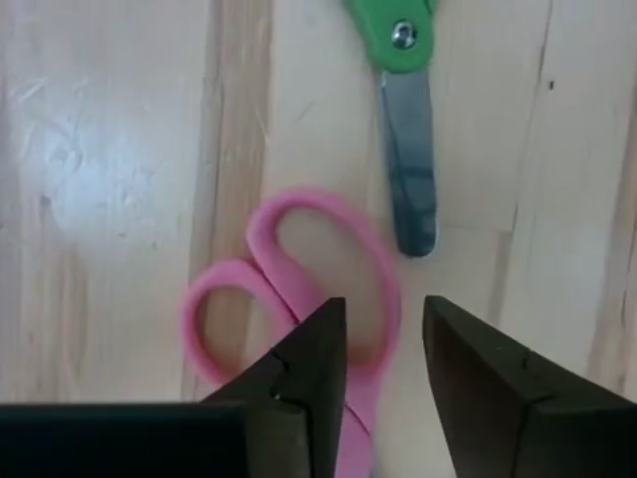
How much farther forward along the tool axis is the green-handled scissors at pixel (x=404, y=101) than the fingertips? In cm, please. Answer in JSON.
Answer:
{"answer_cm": 2.4}
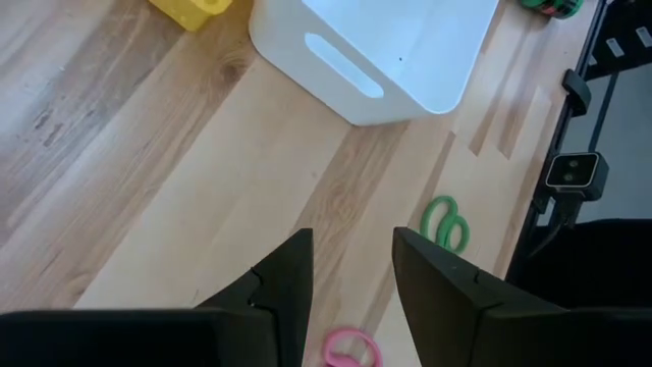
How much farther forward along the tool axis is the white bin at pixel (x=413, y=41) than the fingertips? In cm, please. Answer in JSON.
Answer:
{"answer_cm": 22.7}
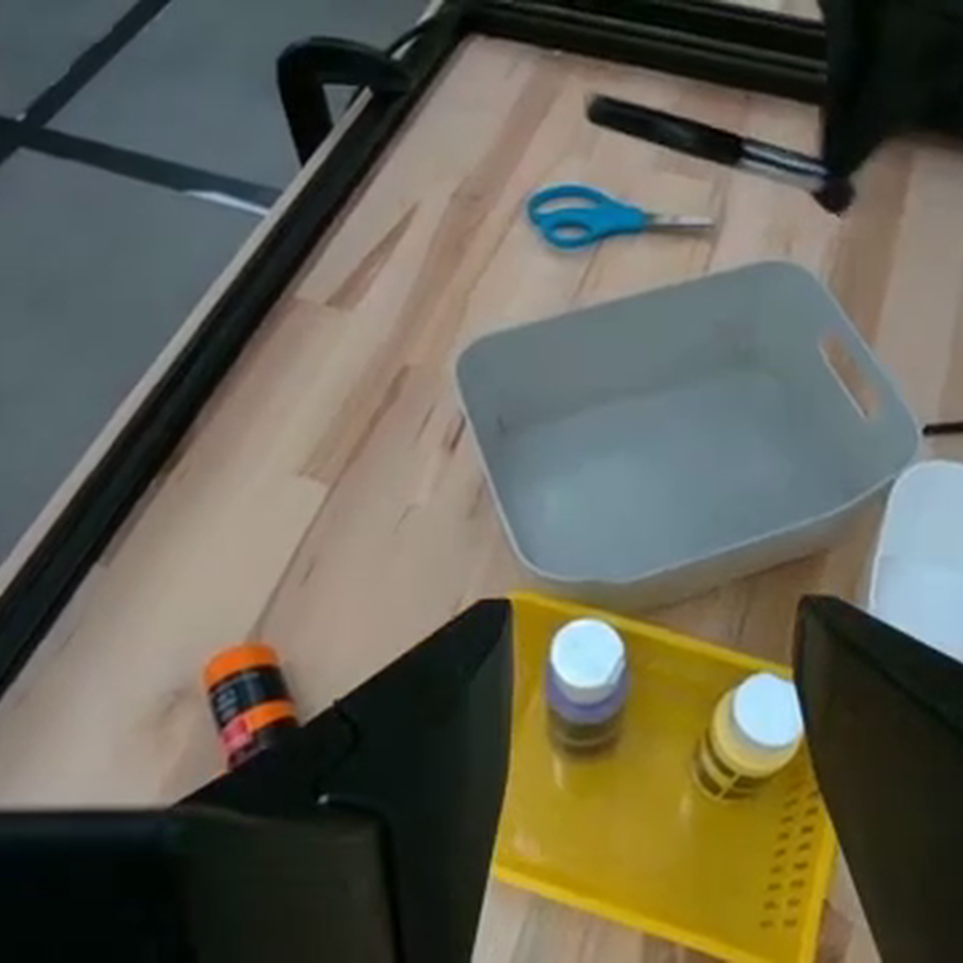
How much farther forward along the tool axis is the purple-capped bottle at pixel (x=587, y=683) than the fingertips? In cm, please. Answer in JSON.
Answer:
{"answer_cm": 17.4}
